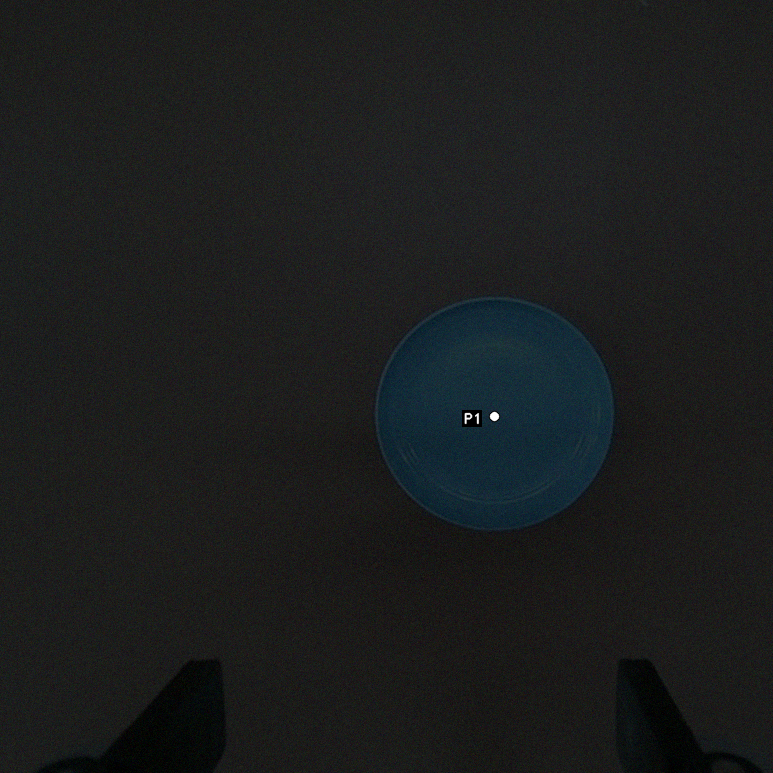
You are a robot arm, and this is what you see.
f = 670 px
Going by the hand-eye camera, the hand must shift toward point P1 up.
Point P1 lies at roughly 57 cm from the camera.
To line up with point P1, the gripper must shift right.
